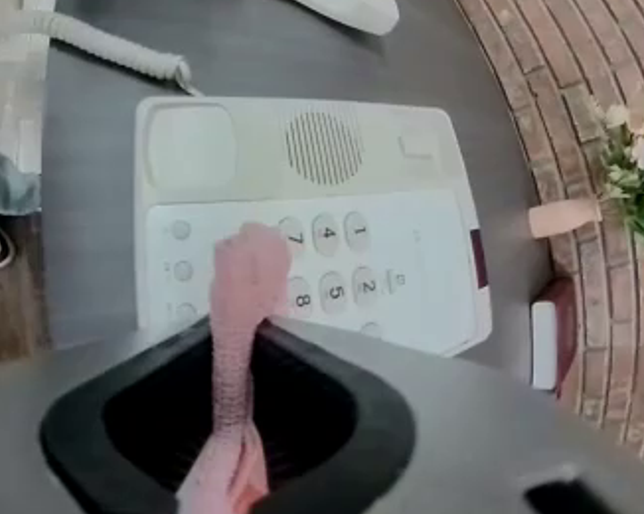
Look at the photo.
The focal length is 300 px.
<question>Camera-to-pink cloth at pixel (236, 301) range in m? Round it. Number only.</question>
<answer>0.10</answer>
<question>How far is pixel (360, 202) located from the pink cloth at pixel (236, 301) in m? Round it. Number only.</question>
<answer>0.09</answer>
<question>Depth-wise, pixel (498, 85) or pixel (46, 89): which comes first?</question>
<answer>pixel (46, 89)</answer>
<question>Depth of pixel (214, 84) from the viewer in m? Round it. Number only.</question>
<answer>0.16</answer>
